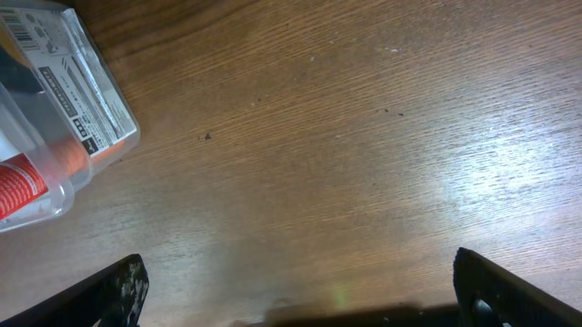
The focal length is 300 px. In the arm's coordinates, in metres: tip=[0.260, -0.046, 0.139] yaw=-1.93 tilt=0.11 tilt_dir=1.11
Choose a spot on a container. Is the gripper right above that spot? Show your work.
Container: at (69, 127)
Spot straight below the gripper: (310, 131)
Offset right in the image ~ -0.144 m
Offset up in the image ~ 0.017 m
Image right, in the arm's axes = (cos(yaw), sin(yaw)) = (cos(-1.93), sin(-1.93)) = (-0.352, -0.936)
Image up, in the arm's axes = (-sin(yaw), cos(yaw)) = (0.936, -0.352)
Move = offset right * image right + offset up * image up = -0.144 * (-0.352, -0.936) + 0.017 * (0.936, -0.352) = (0.067, 0.129) m
New position = tip + move = (0.260, -0.046) + (0.067, 0.129) = (0.327, 0.083) m
Distance to move = sqrt(0.067**2 + 0.129**2) = 0.145 m
Lined up (within 0.02 m)? 0.145 >= 0.02, so no
